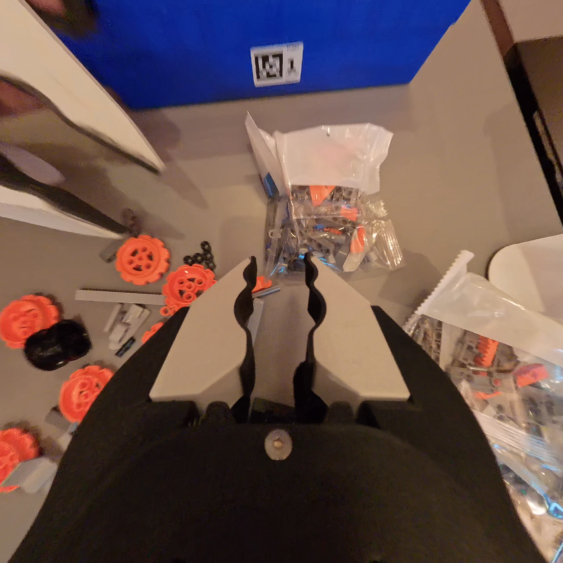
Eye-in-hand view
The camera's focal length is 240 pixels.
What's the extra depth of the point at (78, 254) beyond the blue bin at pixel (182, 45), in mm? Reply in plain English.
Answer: The additional distance from the camera to the point at (78, 254), beyond the blue bin at pixel (182, 45), is 31 mm.
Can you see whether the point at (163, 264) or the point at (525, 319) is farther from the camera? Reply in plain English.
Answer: Depth comparison of the point at (163, 264) and the point at (525, 319): the farther is the point at (163, 264).
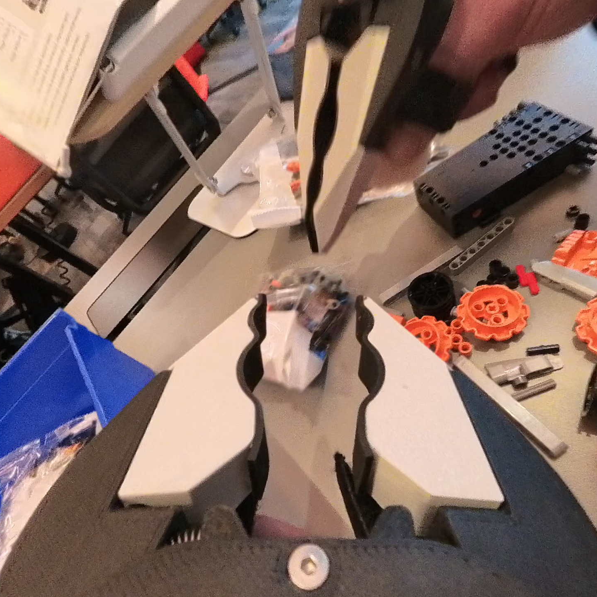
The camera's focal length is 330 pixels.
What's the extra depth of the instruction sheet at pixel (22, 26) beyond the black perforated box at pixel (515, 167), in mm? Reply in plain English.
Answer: The additional distance from the camera to the instruction sheet at pixel (22, 26), beyond the black perforated box at pixel (515, 167), is 45 mm.
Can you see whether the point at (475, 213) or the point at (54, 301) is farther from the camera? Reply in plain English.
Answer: Depth comparison of the point at (475, 213) and the point at (54, 301): the farther is the point at (54, 301).
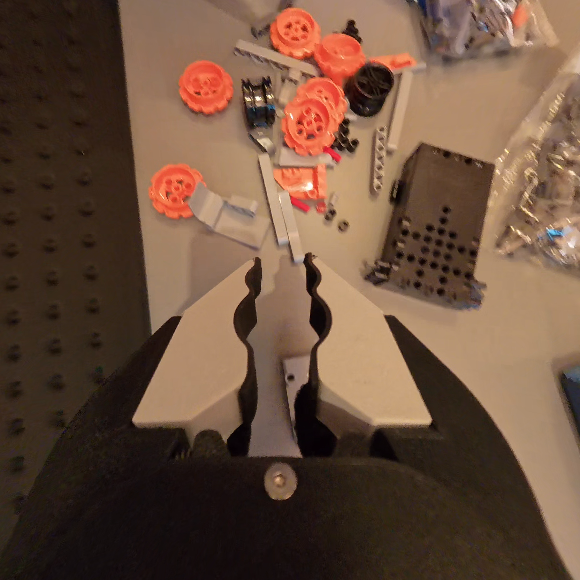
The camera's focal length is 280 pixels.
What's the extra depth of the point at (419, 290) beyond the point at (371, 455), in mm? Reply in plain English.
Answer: The additional distance from the camera to the point at (419, 290), beyond the point at (371, 455), is 124 mm.
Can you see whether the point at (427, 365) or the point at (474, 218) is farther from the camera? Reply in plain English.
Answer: Depth comparison of the point at (427, 365) and the point at (474, 218): the farther is the point at (474, 218).
